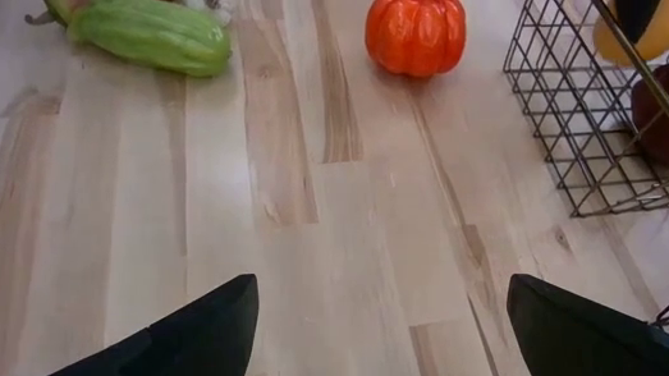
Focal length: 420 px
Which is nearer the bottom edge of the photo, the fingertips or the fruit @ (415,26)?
The fingertips.
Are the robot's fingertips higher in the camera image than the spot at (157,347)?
Yes.
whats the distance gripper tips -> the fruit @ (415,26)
About 26.3 centimeters.
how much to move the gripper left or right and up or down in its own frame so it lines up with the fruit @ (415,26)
Right by 3.3 centimeters, up by 8.6 centimeters.
